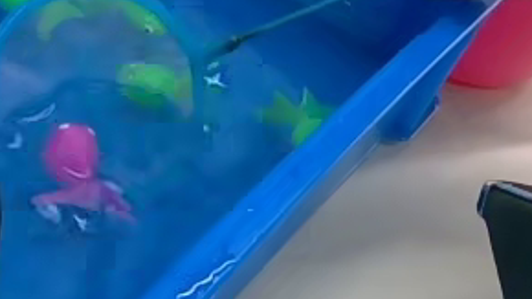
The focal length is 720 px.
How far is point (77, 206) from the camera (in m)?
0.226
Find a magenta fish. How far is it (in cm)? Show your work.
Position in the image: (70, 156)
Edge pixels: (82, 208), (84, 126)
Size in pixels = √((84 − 82)² + (208 − 126)²) = 82 px
Actual size ≈ 2.7 cm
Distance = focal length × actual size / size in pixels = 720 × 2.7 / 82 = 23.7 cm
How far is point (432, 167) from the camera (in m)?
0.286
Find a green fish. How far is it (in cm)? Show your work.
Position in the image: (153, 85)
Edge pixels: (119, 82), (190, 91)
Size in pixels = √((190 − 119)² + (91 − 82)²) = 72 px
Actual size ≈ 2.5 cm
Distance = focal length × actual size / size in pixels = 720 × 2.5 / 72 = 25.0 cm
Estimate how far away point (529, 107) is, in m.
0.334
